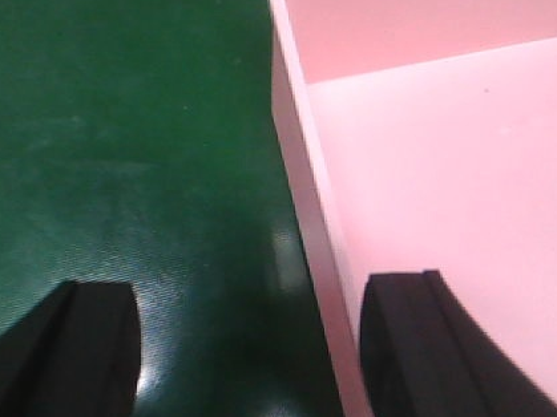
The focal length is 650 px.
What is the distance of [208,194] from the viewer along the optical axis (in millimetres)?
286

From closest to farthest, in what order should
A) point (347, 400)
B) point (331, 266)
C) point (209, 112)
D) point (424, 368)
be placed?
point (424, 368) → point (331, 266) → point (347, 400) → point (209, 112)

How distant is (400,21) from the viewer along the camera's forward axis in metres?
0.260

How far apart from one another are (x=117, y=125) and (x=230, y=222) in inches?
2.64

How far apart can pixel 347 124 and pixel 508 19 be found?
82 millimetres

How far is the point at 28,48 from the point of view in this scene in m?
0.293

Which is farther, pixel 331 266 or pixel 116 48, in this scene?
pixel 116 48

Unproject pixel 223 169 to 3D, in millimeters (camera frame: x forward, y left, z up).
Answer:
(289, 24, 17)

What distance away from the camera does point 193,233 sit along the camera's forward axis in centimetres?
28.2

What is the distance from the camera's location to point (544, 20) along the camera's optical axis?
0.292 meters

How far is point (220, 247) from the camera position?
0.282 m

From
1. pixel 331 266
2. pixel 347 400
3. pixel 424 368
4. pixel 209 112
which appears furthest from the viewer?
pixel 209 112

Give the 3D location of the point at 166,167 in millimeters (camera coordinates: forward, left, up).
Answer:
(287, 49, 18)

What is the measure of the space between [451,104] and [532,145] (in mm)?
39

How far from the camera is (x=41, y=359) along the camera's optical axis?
0.092m

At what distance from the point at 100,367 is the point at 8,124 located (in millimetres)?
222

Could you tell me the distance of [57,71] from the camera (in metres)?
0.292

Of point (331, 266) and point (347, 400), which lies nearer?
point (331, 266)

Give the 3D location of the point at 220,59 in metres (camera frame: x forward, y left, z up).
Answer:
(0.300, 0.027, 0.070)

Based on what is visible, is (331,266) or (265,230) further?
(265,230)

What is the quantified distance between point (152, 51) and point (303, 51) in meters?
0.079

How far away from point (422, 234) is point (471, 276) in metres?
0.026

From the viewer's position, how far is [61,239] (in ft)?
0.908
